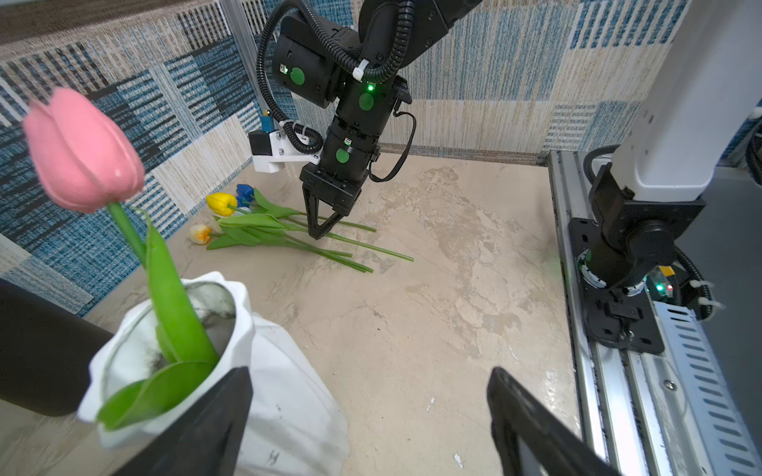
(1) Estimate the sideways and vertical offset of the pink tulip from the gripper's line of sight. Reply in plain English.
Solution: 0.104 m to the left and 0.060 m up to line up with the pink tulip.
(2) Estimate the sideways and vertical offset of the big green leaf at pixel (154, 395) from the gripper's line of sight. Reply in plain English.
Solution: 0.075 m to the left and 0.006 m down to line up with the big green leaf at pixel (154, 395).
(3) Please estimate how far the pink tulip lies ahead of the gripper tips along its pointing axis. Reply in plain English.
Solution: Around 0.041 m to go.
